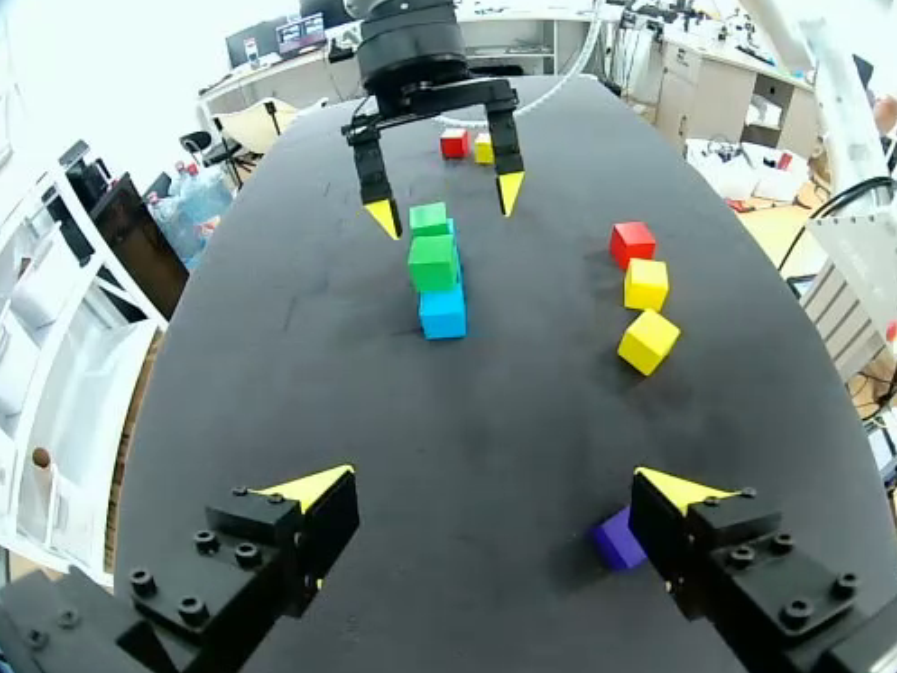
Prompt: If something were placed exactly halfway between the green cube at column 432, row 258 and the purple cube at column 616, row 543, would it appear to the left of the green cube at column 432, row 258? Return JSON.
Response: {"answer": "no"}

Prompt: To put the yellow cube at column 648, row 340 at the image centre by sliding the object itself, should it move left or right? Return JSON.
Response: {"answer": "left"}

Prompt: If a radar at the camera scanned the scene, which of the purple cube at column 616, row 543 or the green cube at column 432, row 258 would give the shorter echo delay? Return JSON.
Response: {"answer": "the purple cube"}

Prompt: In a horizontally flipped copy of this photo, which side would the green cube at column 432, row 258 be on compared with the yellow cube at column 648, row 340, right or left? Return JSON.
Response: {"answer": "right"}

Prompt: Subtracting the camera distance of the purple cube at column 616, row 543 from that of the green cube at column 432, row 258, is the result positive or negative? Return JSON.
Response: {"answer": "positive"}

